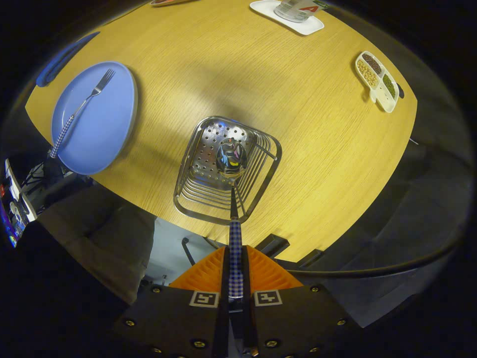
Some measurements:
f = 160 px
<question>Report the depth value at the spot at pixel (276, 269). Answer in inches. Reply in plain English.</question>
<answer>Roughly 3.7 inches from the viewpoint.</answer>
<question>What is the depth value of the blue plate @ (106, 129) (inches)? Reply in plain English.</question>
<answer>I'd say 7.2 inches.</answer>
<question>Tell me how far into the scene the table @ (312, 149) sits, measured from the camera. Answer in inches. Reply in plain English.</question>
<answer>Close to 9.7 inches.</answer>
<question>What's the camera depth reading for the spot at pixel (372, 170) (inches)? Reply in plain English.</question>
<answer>11.2 inches.</answer>
